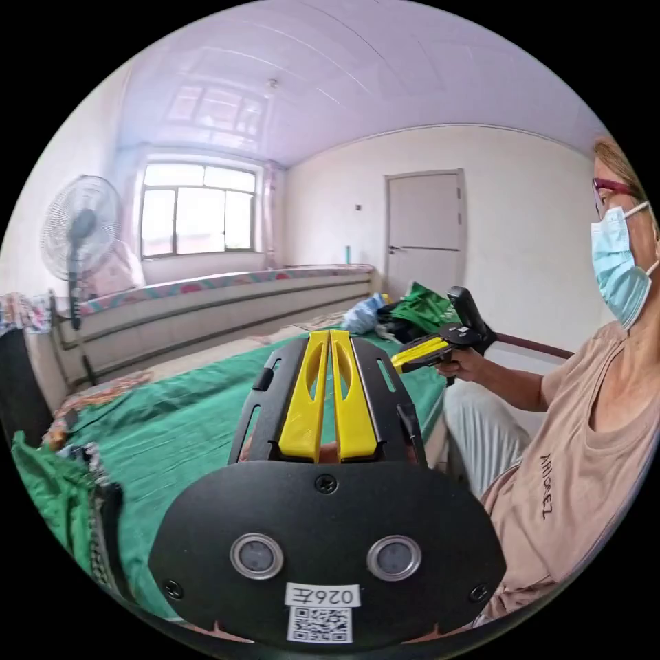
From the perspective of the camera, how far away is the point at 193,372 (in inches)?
34.39

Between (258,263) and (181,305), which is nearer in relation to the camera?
(181,305)

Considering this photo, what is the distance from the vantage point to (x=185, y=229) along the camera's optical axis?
9.874ft

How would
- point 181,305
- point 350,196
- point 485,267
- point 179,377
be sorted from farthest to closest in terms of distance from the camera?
1. point 350,196
2. point 485,267
3. point 181,305
4. point 179,377

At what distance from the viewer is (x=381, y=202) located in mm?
3106

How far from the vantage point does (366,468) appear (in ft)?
0.167

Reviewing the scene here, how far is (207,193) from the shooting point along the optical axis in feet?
10.027

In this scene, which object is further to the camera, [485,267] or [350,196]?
[350,196]

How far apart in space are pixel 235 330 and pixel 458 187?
3989 millimetres

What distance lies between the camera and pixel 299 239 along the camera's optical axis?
14.436ft

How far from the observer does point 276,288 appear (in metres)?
2.242

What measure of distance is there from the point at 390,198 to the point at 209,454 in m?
4.156

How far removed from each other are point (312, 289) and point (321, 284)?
0.194 m

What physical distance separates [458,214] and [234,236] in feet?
15.255

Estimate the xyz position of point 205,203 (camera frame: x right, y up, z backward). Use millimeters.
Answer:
(-2762, 2912, -3117)

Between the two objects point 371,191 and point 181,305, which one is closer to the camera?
point 181,305

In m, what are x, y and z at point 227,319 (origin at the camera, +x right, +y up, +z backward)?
(-1.097, 0.184, -1.877)

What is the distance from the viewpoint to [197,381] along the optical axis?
815 millimetres

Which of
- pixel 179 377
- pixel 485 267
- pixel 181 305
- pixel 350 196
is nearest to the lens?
pixel 179 377

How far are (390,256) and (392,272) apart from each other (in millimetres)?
302

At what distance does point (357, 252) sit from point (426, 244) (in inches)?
53.68

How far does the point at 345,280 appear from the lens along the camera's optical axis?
10.485 ft

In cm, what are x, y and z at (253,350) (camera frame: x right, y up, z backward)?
(-48.5, -8.3, -114.1)
